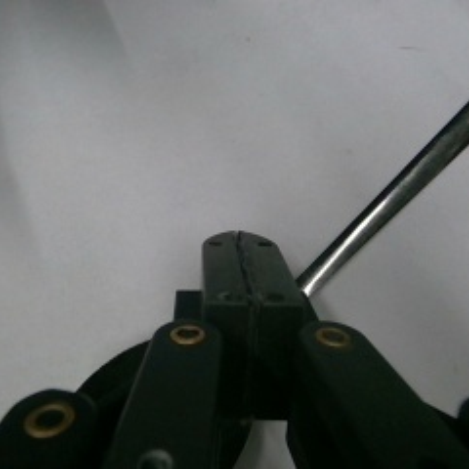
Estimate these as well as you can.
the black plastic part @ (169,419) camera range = 0.062 m.
